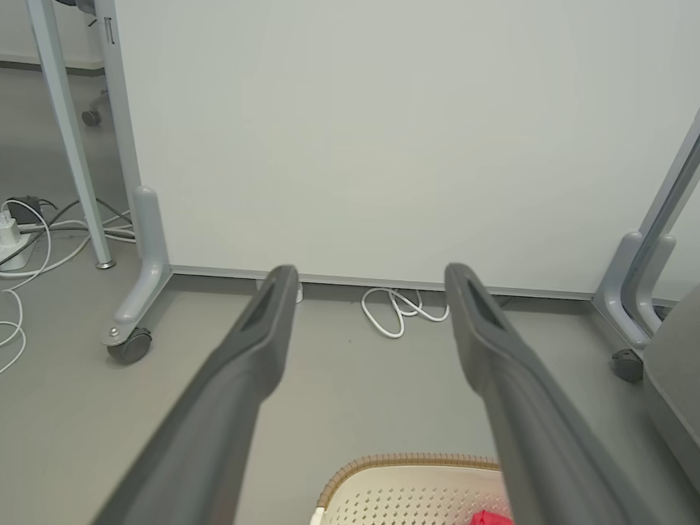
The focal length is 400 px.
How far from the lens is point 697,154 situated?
655mm

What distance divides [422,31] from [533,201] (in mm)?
363

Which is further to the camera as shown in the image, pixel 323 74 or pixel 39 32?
pixel 39 32

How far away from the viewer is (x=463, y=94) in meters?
0.615

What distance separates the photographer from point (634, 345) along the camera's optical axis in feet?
2.395

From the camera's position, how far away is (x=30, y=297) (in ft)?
2.724

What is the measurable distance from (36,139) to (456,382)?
5.750 ft

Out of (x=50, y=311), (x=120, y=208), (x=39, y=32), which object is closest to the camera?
(x=39, y=32)

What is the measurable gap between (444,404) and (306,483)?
0.849 ft

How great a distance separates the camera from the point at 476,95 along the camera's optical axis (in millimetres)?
614

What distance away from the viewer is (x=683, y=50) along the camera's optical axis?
560 millimetres

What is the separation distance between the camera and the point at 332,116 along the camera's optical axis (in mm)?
642

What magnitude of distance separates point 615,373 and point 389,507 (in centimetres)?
56.9

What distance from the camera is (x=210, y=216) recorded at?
0.752 meters

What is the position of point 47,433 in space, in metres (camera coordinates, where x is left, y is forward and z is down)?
(0.435, 0.595, 0.246)

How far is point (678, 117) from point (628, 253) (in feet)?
0.917

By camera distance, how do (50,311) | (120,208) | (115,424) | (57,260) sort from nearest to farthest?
(115,424)
(50,311)
(57,260)
(120,208)

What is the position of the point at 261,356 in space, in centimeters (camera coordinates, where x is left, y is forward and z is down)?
(1.8, 8.5, 2.0)

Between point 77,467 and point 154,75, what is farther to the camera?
point 154,75

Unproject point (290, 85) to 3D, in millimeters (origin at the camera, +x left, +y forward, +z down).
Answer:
(92, 617, -280)

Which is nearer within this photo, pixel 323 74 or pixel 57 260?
pixel 323 74

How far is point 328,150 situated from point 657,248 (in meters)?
0.700

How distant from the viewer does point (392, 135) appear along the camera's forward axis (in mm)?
656
